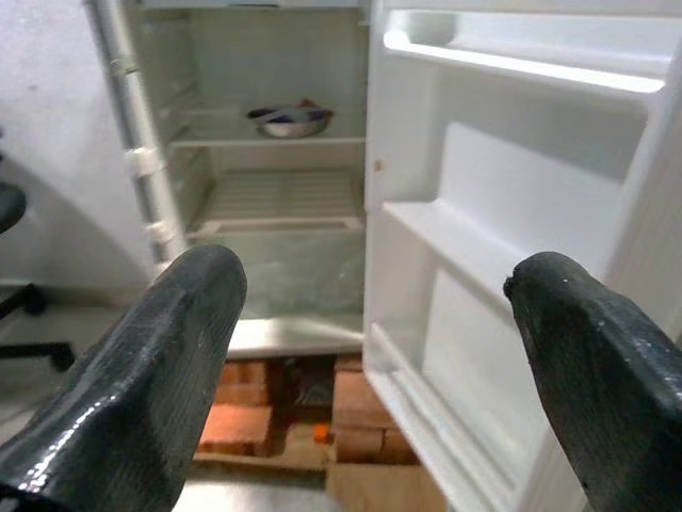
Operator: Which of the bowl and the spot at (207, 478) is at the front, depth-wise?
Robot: the bowl
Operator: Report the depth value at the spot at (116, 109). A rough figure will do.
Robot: roughly 60 centimetres
